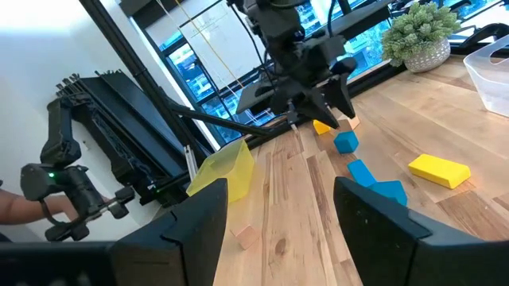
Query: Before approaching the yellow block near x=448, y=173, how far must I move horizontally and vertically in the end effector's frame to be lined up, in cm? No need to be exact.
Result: right: 21 cm, then down: 8 cm
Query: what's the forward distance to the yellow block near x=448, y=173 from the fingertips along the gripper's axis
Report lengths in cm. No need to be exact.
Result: roughly 17 cm
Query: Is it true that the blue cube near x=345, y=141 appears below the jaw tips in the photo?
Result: no
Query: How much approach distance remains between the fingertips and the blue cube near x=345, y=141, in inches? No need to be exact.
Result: roughly 14 in
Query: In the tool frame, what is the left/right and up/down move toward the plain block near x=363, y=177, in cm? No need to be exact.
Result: right: 14 cm, then down: 12 cm
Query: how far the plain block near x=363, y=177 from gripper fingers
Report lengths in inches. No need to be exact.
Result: roughly 12 in
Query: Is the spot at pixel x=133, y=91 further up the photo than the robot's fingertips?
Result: yes
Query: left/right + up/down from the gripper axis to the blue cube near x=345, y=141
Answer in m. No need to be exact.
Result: right: 0.14 m, then down: 0.11 m
